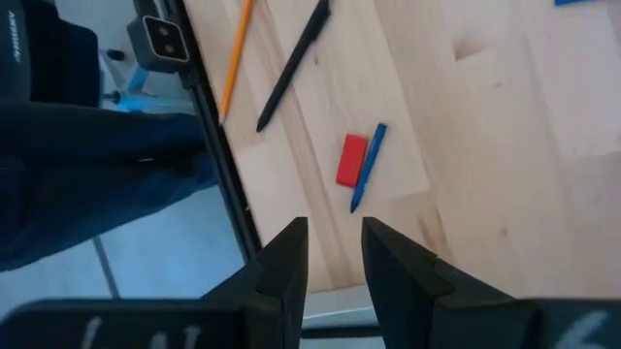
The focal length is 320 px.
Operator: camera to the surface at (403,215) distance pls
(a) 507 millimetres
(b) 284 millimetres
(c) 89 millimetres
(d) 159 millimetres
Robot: (b) 284 millimetres
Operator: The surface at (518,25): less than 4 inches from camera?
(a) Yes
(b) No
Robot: (b) No
